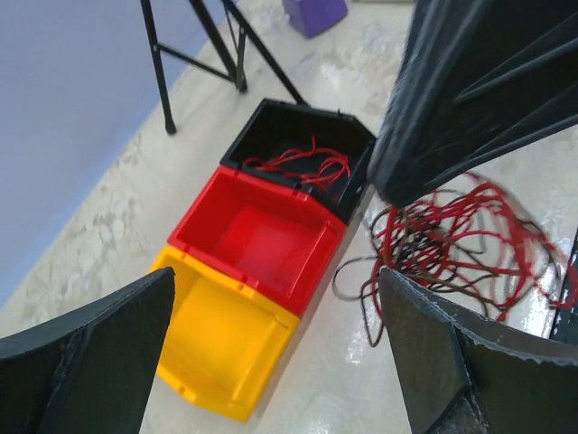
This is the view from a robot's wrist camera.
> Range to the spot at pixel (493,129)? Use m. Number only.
0.112
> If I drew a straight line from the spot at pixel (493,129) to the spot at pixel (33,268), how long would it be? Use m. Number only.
0.698
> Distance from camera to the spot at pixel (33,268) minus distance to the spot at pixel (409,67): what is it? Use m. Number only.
0.475
